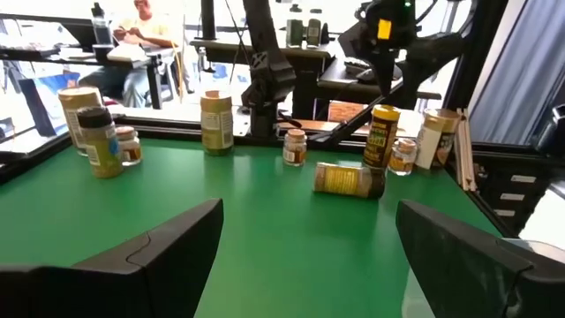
If this photo were rotated 180 degrees, would the yellow-lidded spice jar near x=385, y=113 end up to the right or left of the small spice jar near x=295, y=137?
Answer: Left
Facing the lens head-on, would the yellow-lidded spice jar near x=385, y=113 be off to your right or left?
Answer: Left
